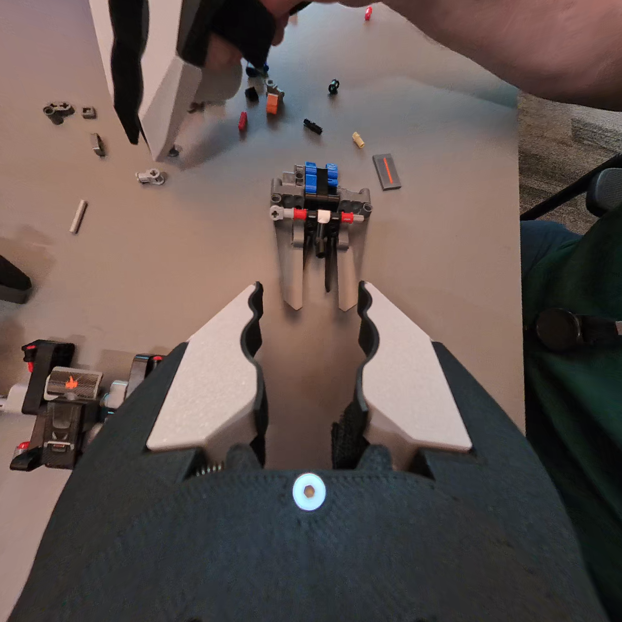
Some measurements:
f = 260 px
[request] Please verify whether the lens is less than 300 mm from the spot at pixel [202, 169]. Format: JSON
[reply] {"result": true}
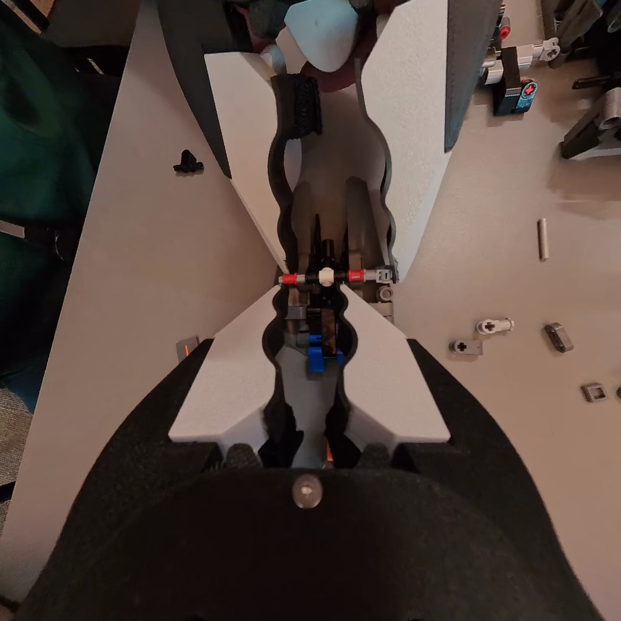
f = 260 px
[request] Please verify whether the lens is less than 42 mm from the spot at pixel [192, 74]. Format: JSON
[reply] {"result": false}
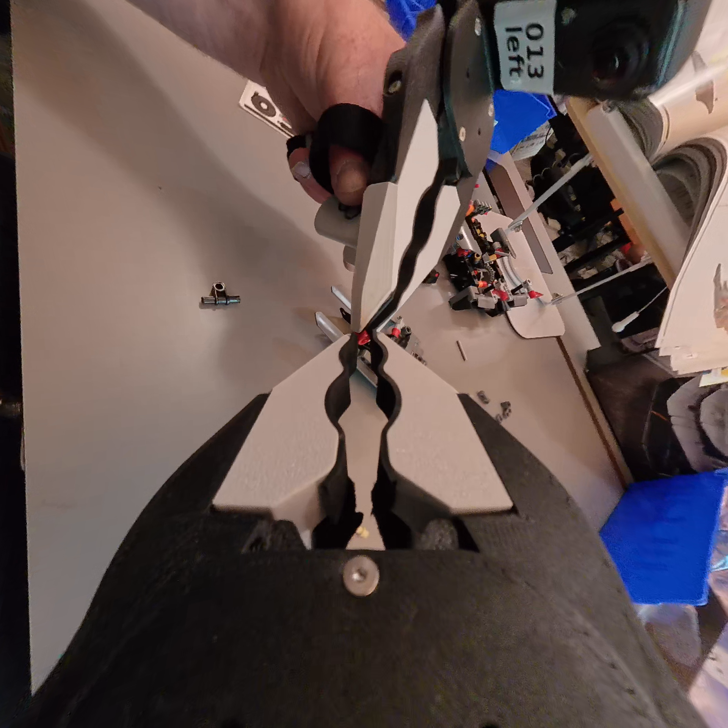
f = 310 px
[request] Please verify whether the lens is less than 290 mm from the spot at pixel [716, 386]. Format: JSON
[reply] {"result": false}
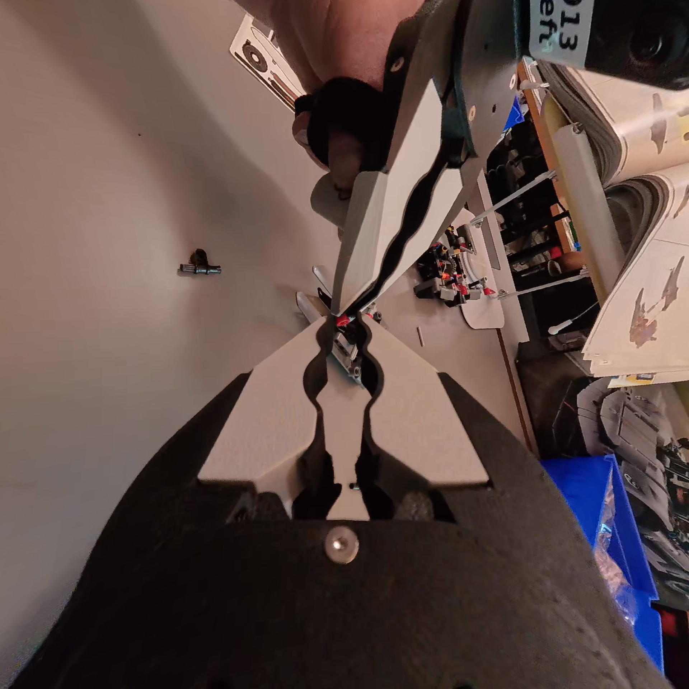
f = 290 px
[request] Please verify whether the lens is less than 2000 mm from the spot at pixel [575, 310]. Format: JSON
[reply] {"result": true}
